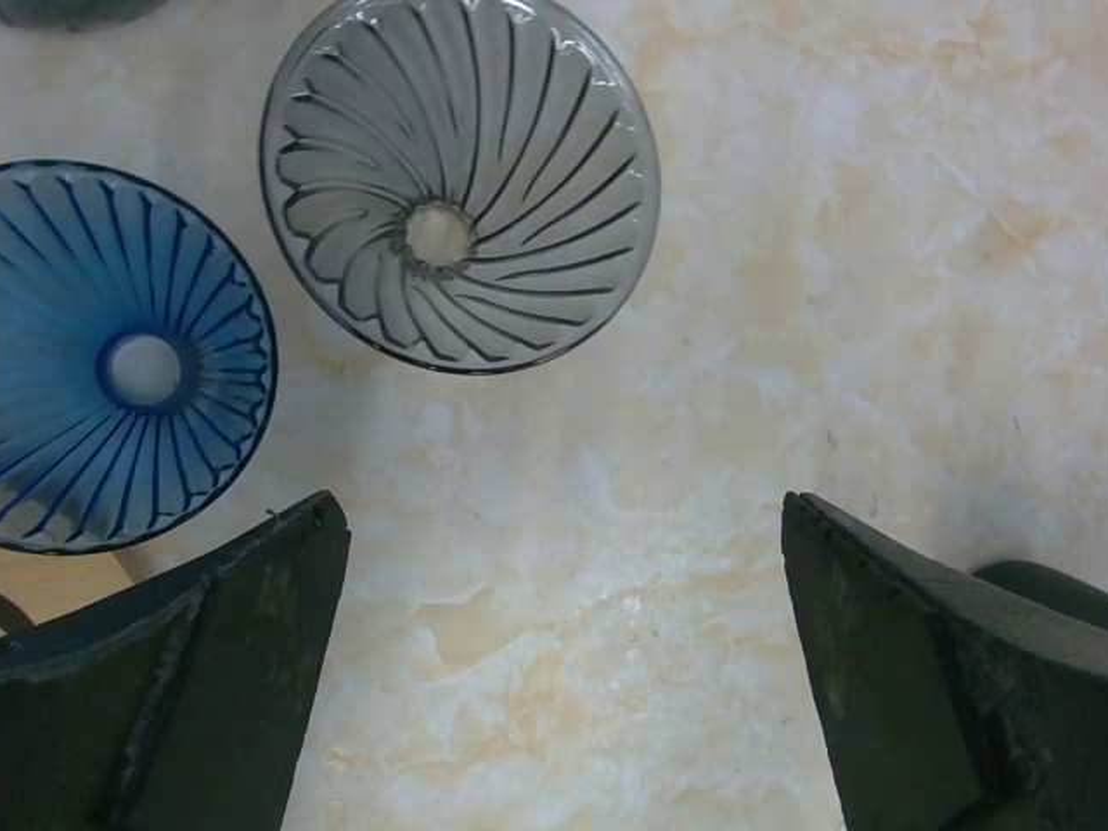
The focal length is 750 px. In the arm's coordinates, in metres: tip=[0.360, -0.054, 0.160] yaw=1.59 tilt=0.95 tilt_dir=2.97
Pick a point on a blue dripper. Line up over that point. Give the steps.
Blue dripper: pixel (49, 357)
Going straight down, the gripper lands at: (464, 487)
Offset right in the image ~ -0.130 m
Offset up in the image ~ 0.041 m
Image right, in the arm's axes = (cos(yaw), sin(yaw)) = (cos(1.59), sin(1.59)) = (-0.019, 1.000)
Image up, in the arm's axes = (-sin(yaw), cos(yaw)) = (-1.000, -0.019)
Move = offset right * image right + offset up * image up = -0.130 * (-0.019, 1.000) + 0.041 * (-1.000, -0.019) = (-0.039, -0.131) m
New position = tip + move = (0.360, -0.054) + (-0.039, -0.131) = (0.321, -0.185) m
Distance to move = sqrt((-0.039)**2 + (-0.131)**2) = 0.137 m
Already lined up (within 0.02 m)? 0.137 >= 0.02, so no
